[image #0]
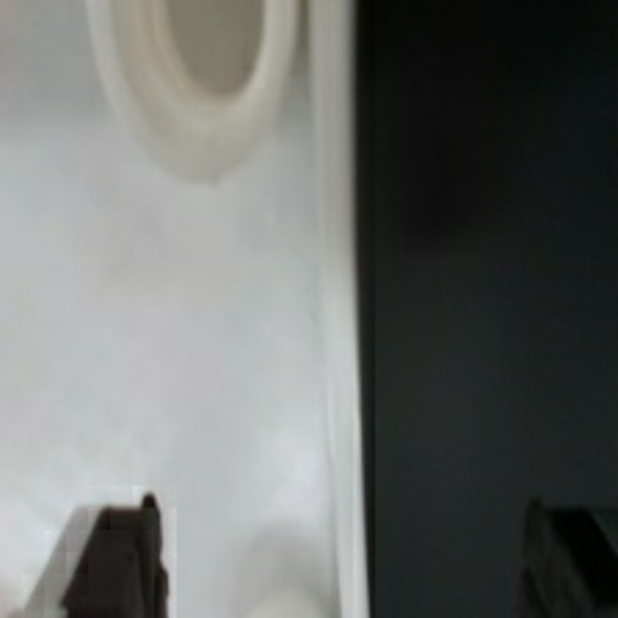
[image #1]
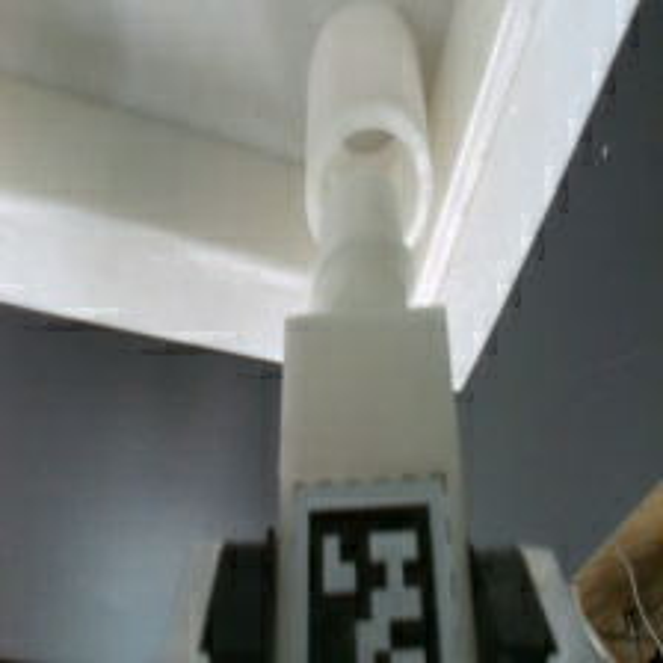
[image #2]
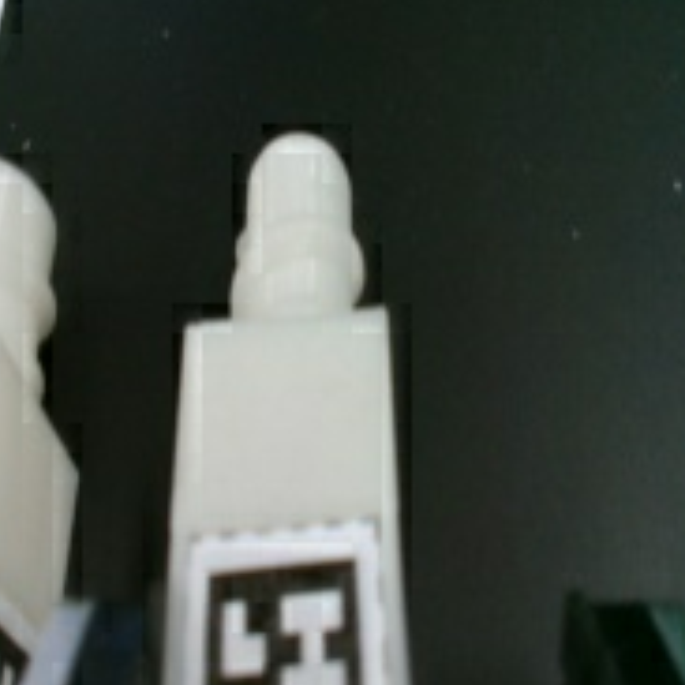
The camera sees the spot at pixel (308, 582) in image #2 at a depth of 3.0 in.
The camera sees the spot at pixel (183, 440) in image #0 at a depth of 5.3 in.
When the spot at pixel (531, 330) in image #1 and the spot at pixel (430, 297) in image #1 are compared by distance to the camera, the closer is the spot at pixel (430, 297) in image #1.
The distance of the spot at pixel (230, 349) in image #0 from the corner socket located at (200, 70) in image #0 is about 1.8 in.
